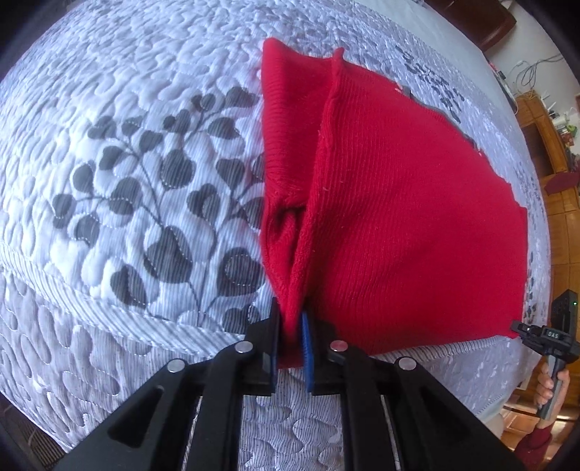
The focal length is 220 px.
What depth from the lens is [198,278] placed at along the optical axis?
0.11 metres

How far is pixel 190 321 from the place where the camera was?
10.6 centimetres

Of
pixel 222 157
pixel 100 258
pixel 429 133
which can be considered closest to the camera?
pixel 100 258

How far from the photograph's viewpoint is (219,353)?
0.07 meters

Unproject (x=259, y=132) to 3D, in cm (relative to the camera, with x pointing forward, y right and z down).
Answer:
(13.9, -2.0, -7.9)

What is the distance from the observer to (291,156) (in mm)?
117

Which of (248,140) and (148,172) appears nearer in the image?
(148,172)

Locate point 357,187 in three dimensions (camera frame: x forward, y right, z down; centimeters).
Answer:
(12.4, 4.0, -3.5)

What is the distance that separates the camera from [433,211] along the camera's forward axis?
0.460ft

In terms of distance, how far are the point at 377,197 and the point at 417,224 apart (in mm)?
37

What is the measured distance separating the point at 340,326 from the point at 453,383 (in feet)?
0.62

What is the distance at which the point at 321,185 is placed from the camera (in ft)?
0.38

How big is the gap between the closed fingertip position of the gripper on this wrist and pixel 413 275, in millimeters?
85

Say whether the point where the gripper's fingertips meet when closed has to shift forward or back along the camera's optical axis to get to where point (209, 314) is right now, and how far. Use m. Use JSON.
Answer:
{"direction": "back", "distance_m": 0.020}

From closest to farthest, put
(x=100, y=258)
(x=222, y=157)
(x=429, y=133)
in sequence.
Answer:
(x=100, y=258) < (x=222, y=157) < (x=429, y=133)

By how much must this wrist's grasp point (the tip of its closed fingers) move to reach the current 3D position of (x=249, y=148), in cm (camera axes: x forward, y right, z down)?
(0.3, -2.5, -9.9)

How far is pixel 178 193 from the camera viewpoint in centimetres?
11.3

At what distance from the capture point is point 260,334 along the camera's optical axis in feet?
0.27

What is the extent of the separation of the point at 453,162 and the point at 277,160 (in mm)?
169

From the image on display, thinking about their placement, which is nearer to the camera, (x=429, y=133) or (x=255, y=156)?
(x=255, y=156)

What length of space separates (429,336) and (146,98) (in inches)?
10.82

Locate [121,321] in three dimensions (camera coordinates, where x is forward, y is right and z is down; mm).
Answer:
(92, -92, 41)

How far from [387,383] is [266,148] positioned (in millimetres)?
129

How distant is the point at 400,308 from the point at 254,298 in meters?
0.09

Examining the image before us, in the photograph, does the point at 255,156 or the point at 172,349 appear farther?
the point at 255,156

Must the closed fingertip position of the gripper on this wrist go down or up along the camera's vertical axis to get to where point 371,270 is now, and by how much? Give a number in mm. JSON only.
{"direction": "up", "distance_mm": 21}

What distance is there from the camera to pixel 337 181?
119 mm
